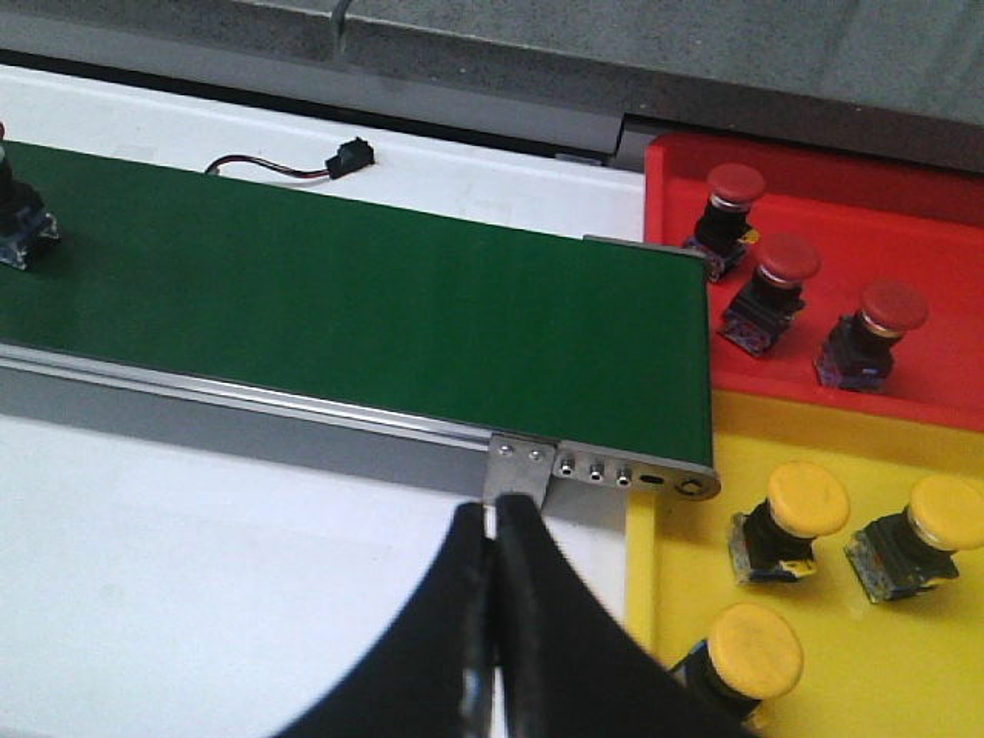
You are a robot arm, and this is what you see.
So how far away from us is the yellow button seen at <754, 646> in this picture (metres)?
0.307
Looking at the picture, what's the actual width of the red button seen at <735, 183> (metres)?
0.036
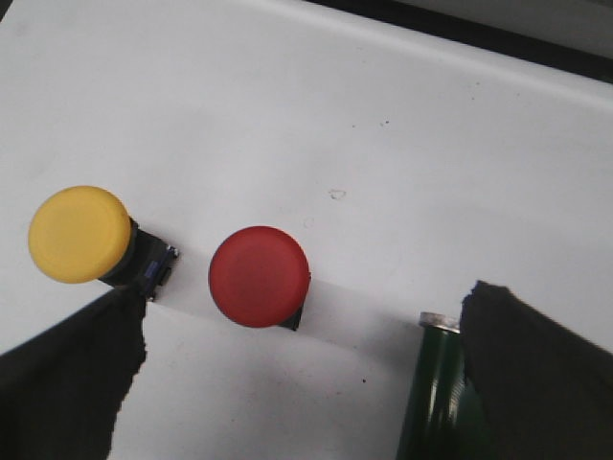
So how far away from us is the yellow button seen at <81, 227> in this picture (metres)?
0.182
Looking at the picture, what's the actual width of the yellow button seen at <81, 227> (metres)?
0.037
